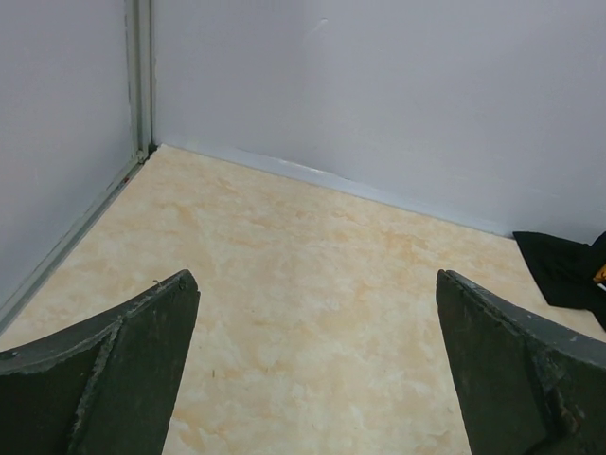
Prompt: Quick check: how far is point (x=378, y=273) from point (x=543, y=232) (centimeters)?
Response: About 39.1 cm.

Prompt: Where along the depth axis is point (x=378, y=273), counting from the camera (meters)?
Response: Looks like 0.591 m.

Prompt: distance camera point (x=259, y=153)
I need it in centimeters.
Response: It's roughly 73.6 cm from the lens.

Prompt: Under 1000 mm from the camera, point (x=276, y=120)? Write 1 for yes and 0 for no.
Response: 1

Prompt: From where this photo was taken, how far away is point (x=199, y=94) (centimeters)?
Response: The camera is 68.2 cm from point (x=199, y=94).

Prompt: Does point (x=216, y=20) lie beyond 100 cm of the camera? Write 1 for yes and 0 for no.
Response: 0

